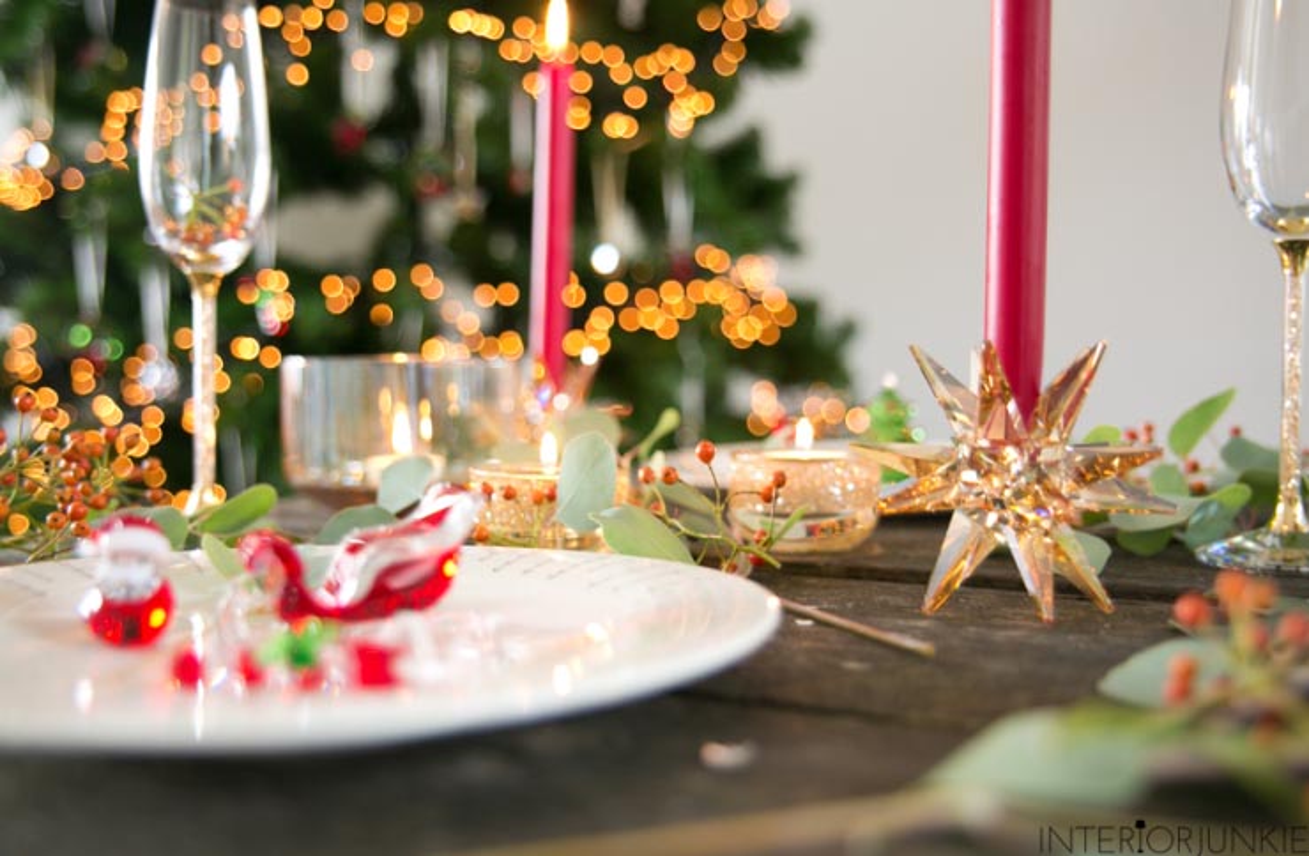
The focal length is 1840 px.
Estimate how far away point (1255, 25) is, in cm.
67.6
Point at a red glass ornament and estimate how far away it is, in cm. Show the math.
Position in the image: (130, 616)
Opposite edges: (87, 621), (172, 611)
Apparent size = sqrt((172 - 87)**2 + (621 - 611)**2) = 86 px
Real size ~ 2.6 cm
Depth = focal length * real size / apparent size = 1840 * 2.6 / 86 = 55.6 cm
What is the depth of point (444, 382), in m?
0.907
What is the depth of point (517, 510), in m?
0.728
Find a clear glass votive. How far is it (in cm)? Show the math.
Position in the image: (390, 418)
Opposite edges: (282, 434), (524, 393)
Apparent size = sqrt((524 - 282)**2 + (434 - 393)**2) = 245 px
Real size ~ 12.0 cm
Depth = focal length * real size / apparent size = 1840 * 12.0 / 245 = 90.1 cm
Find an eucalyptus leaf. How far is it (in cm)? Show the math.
Position in the image: (1056, 759)
Opposite edges: (929, 773), (1148, 754)
Apparent size = sqrt((1148 - 929)**2 + (773 - 754)**2) = 220 px
Real size ~ 5.3 cm
Depth = focal length * real size / apparent size = 1840 * 5.3 / 220 = 44.3 cm
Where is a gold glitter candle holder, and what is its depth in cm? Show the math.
Position in the image: (811, 492)
Opposite edges: (731, 487), (876, 508)
Apparent size = sqrt((876 - 731)**2 + (508 - 487)**2) = 147 px
Real size ~ 5.9 cm
Depth = focal length * real size / apparent size = 1840 * 5.9 / 147 = 73.9 cm
